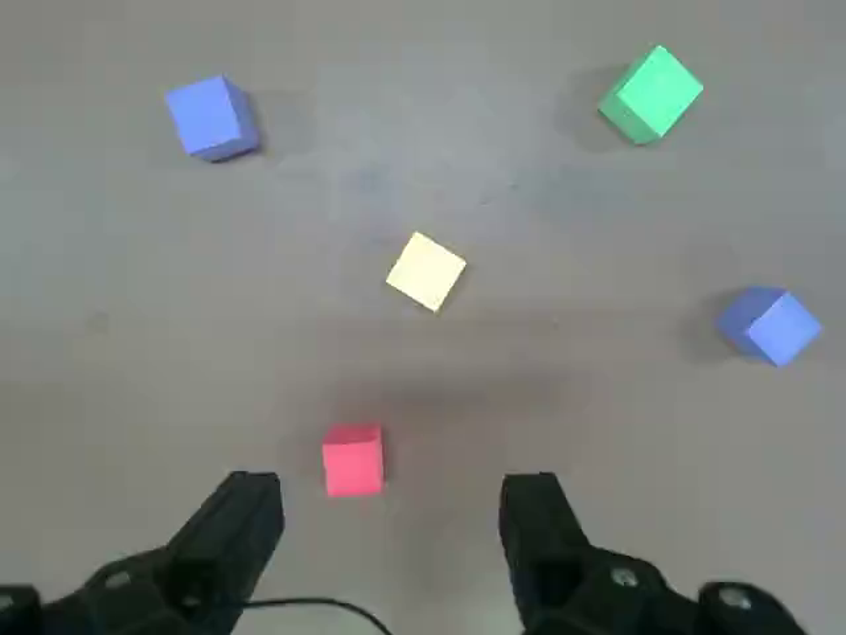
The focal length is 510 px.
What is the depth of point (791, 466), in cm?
62.9
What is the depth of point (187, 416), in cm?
61.1
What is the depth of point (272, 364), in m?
0.600
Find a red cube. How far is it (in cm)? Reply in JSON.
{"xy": [353, 462], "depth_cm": 56.2}
